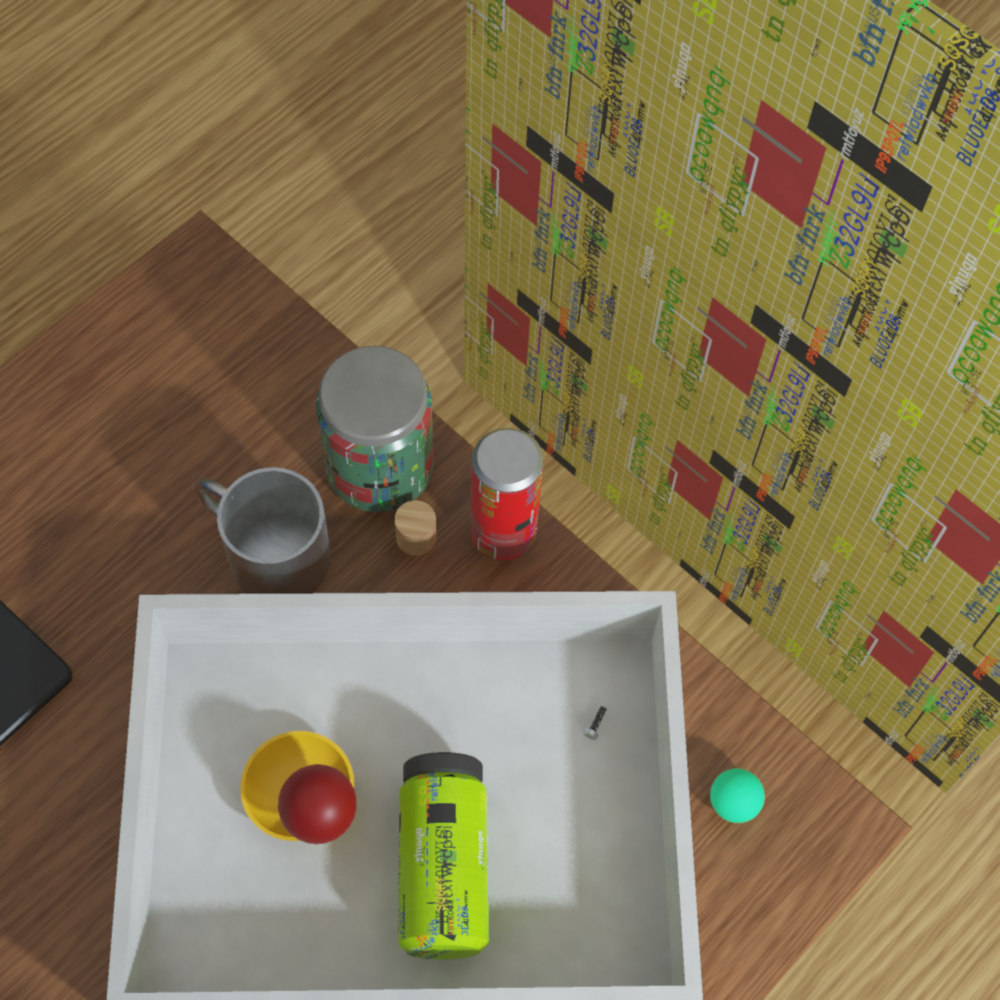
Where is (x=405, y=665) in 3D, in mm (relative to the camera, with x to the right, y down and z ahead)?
(-73, 129, 1330)

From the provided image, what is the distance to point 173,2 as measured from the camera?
8.486 ft

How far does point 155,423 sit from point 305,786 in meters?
0.370

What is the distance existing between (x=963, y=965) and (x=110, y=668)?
114.5 centimetres

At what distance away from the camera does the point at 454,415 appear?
2289 mm

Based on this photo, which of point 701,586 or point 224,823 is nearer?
point 224,823

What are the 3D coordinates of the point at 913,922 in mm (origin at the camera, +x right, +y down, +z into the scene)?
(485, 496, 2008)

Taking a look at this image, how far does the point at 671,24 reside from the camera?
1.436 meters

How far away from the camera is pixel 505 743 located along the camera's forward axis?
4.281 ft

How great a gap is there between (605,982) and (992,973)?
3.038 ft

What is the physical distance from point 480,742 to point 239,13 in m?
1.616

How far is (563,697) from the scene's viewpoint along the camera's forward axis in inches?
52.05

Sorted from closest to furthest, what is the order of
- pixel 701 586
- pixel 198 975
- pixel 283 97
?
pixel 198 975 < pixel 701 586 < pixel 283 97

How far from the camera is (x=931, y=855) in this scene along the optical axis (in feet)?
6.704

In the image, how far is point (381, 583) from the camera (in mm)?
1363

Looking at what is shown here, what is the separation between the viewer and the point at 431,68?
8.343 feet

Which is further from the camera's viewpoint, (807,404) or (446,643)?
(807,404)
